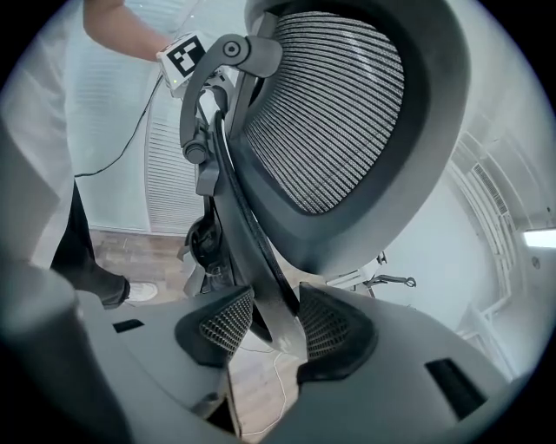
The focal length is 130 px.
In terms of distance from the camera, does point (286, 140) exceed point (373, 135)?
Yes.
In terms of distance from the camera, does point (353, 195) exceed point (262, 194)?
No.
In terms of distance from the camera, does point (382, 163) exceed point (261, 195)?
No.
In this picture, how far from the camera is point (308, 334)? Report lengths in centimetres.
9.0 centimeters.
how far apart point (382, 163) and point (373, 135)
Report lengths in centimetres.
2.3 centimeters.
